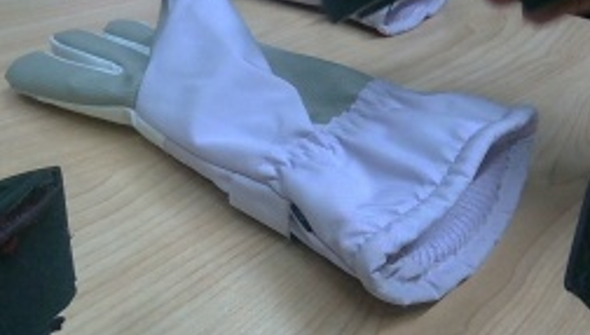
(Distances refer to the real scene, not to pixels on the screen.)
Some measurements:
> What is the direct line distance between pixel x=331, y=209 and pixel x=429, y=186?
Roughly 0.032 meters.
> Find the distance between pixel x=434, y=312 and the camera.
Roughly 0.164 meters.
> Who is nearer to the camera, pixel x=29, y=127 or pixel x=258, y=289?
Pixel x=258, y=289.
